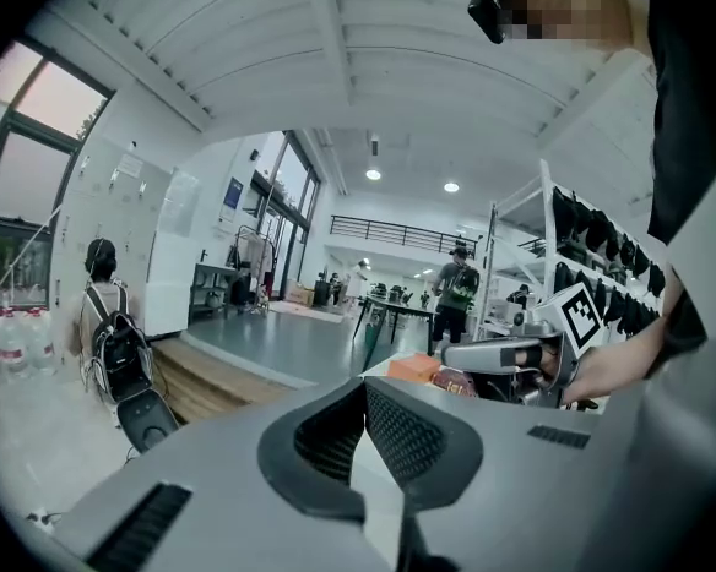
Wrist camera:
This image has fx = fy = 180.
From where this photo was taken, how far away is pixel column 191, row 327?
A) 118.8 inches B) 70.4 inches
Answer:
B)
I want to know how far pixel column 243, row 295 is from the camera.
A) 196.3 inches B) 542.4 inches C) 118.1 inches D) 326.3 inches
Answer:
C)
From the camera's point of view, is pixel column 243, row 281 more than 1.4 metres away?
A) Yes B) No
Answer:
A)
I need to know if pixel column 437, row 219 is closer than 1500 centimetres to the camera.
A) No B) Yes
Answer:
B)
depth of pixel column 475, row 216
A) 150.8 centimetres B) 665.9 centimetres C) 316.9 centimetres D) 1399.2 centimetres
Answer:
B)
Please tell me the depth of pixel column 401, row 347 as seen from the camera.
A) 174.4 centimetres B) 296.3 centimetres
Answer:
B)
